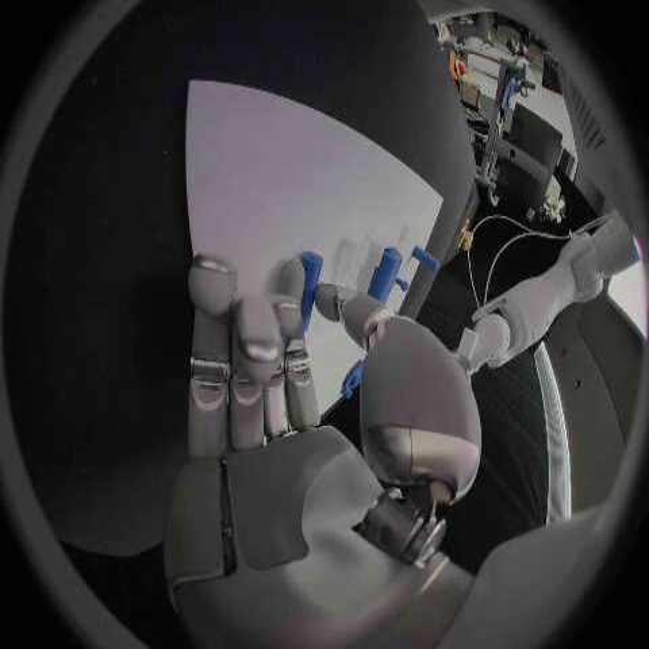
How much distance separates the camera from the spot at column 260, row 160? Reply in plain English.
It's about 0.073 m away.
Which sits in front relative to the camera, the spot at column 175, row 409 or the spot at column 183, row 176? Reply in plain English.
The spot at column 183, row 176 is the nearer one.
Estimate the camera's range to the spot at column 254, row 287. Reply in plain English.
It's 0.111 m away.
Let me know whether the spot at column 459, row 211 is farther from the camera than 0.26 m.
yes
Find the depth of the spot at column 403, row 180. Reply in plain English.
That's 0.159 m.
